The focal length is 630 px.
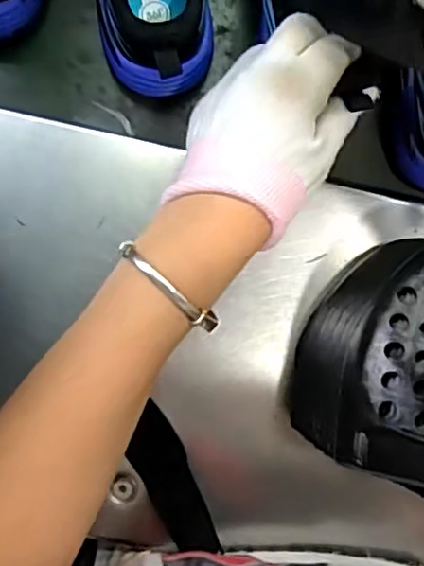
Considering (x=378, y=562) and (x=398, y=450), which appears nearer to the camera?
(x=398, y=450)

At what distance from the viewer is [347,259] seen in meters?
0.39

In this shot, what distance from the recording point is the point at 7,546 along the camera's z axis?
0.885 feet

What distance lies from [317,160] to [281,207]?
0.108 ft

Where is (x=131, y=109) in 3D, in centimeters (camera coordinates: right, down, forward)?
(-5.5, -11.8, 41.4)

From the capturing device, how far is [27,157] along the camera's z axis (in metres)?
0.38

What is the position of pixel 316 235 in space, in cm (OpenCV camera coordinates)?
(6.5, -3.1, 39.3)

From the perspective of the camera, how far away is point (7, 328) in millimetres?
391

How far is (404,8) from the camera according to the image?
0.848ft

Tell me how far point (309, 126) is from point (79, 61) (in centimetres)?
19.4

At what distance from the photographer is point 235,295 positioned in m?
0.41

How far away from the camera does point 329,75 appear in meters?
0.30

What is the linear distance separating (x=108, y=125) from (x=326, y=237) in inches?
6.32

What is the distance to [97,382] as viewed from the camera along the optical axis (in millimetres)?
286

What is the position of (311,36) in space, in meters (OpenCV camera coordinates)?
(0.053, -0.130, 0.317)

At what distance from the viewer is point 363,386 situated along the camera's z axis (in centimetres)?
32.7

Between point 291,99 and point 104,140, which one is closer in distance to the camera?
point 291,99

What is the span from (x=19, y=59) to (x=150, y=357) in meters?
0.24

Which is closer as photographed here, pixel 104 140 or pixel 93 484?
pixel 93 484

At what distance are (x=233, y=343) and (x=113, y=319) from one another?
0.471 ft

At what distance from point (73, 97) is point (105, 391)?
21.6cm
